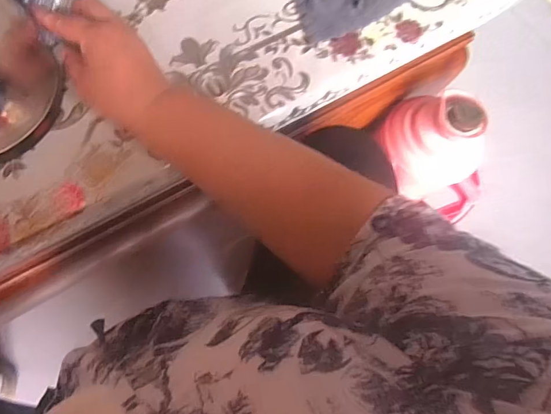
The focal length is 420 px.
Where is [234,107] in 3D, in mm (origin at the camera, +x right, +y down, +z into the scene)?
(-43, -99, 408)

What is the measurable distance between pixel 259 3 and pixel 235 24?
0.039 m

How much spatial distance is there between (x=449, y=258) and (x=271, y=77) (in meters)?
0.247

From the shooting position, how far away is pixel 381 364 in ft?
0.763

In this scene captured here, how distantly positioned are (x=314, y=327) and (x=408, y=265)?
0.239ft

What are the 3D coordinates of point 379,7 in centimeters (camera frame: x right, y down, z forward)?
(11.0, -21.7, 45.9)

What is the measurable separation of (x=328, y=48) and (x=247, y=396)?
353 mm

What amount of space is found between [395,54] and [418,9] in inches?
2.39

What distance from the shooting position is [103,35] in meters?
0.316

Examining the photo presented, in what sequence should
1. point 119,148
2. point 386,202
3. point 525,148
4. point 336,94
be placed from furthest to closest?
point 525,148 > point 336,94 > point 119,148 > point 386,202

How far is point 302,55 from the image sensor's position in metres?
0.437

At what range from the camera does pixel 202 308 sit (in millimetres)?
345

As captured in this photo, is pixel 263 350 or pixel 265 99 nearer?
pixel 263 350

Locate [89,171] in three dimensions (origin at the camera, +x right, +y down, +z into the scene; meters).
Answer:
(-0.174, -0.033, 0.364)

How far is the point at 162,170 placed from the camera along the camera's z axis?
39.2 cm

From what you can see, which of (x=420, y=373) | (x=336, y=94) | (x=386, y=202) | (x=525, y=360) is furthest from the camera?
(x=336, y=94)

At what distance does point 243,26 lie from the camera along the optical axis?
432mm

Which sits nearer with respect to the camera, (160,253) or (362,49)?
(362,49)

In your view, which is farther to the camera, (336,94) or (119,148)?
(336,94)

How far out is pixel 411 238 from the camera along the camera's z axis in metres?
0.295

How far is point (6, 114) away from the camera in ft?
1.095

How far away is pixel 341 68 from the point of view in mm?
442

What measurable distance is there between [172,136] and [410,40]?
29.3 centimetres
